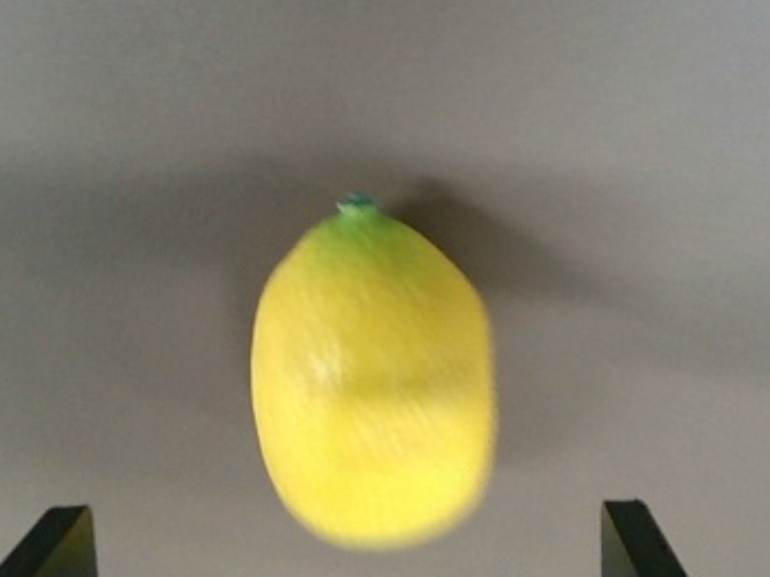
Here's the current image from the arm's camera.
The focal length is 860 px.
The width across the lemon at 373,369 works out to 6 cm.
The depth of the lemon at 373,369 is 19 cm.
Judging from the image, the lemon at 373,369 is about 9 cm long.
